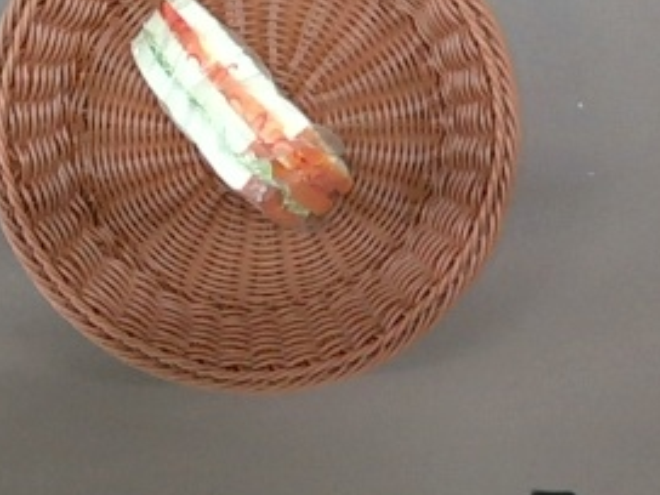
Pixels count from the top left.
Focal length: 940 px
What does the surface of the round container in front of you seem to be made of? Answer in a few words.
Wicker or woven strands
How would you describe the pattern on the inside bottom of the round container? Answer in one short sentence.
Ribs fan out from the centre, with thin strands running across them.
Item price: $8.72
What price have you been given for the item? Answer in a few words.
$8.72
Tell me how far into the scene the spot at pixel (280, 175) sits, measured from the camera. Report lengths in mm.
Seen from the camera, the spot at pixel (280, 175) lies at a depth of 453 millimetres.
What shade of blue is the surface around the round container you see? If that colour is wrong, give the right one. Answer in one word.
Grey
